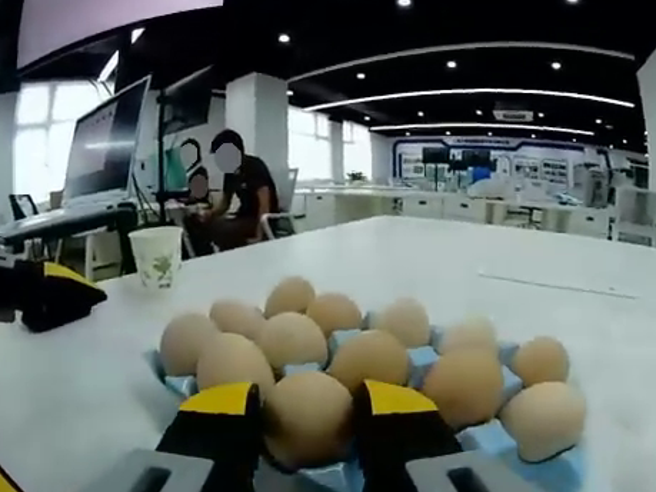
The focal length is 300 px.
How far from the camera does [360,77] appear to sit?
457.6 centimetres

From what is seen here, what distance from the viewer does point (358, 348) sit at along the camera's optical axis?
14.1 cm

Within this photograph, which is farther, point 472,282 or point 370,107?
point 370,107

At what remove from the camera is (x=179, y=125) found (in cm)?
153.0

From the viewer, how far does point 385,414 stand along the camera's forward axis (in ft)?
0.268

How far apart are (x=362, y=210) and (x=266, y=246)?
291.7cm

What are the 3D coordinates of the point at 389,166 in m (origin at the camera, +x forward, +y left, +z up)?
(5.727, -1.221, 1.553)

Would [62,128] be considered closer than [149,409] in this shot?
No

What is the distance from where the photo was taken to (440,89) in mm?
4502

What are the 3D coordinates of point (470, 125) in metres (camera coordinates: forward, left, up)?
(5.305, -2.936, 2.430)

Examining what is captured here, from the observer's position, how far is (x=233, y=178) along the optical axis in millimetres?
2089

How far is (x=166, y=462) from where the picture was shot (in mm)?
48

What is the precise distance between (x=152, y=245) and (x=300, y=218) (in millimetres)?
3267

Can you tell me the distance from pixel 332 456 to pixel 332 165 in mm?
5779

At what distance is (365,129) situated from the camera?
18.269 ft

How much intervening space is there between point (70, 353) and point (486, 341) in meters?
0.329

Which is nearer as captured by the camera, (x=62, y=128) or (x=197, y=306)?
(x=197, y=306)

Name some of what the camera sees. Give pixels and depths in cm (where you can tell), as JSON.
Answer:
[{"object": "cup", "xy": [156, 255], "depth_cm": 31.8}, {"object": "white table", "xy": [648, 362]}, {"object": "light blue egg tray", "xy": [498, 441], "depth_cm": 8.8}]
